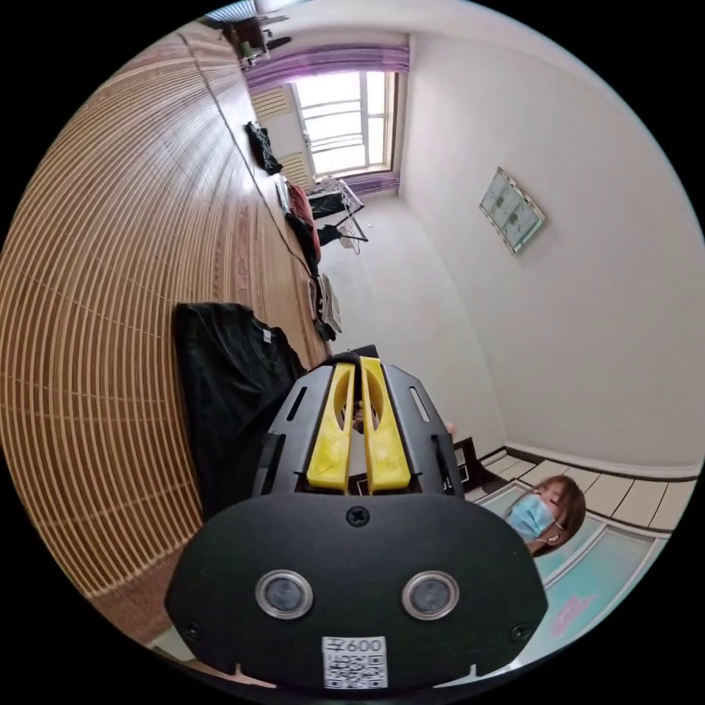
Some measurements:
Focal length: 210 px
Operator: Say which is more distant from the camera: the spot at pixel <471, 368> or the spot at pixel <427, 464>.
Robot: the spot at pixel <471, 368>
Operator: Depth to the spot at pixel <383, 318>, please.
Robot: Around 10.8 ft.
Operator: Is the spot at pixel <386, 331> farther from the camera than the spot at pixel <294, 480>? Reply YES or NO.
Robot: YES.
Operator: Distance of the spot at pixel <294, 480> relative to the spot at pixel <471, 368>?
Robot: Estimated: 11.3 ft.
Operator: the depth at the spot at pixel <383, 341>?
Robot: About 10.6 ft from the camera.
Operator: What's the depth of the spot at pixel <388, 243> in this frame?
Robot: Around 11.6 ft.
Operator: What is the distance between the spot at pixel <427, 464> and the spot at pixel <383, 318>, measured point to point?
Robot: approx 10.9 ft
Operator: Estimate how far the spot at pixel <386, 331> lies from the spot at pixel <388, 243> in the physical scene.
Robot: It's about 5.8 ft.
